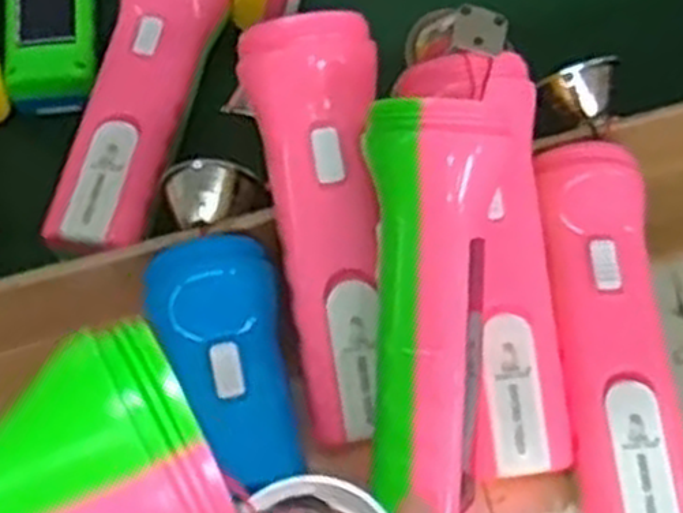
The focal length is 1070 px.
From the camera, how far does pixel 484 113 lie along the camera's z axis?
360 mm

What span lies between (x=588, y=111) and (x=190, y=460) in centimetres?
29.9

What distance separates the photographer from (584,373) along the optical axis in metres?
0.399

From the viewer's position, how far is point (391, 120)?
1.180 feet

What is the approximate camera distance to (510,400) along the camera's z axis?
39.0 centimetres

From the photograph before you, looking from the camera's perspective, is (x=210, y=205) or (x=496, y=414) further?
(x=210, y=205)

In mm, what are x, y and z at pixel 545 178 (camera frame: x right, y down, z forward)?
(82, -31, 426)

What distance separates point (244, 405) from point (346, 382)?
38 millimetres

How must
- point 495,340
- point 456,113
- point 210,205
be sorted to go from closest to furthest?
1. point 456,113
2. point 495,340
3. point 210,205

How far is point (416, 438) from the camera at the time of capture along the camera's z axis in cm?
35.5

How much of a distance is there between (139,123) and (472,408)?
0.198 m

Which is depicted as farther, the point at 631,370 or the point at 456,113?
the point at 631,370

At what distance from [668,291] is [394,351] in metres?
0.155

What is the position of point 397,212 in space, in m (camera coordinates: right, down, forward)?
(0.019, -0.015, 0.356)

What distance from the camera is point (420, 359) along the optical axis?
1.165ft

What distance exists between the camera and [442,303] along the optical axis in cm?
35.5

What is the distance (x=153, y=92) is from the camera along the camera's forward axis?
486 millimetres

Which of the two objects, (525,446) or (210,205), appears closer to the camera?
(525,446)

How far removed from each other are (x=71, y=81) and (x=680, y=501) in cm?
32.9

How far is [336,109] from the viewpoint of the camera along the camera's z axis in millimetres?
393

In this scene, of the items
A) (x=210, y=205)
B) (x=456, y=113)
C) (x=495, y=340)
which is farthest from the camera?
(x=210, y=205)

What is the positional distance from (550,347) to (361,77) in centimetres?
12.3

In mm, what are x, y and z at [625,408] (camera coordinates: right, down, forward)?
(104, 56, 390)
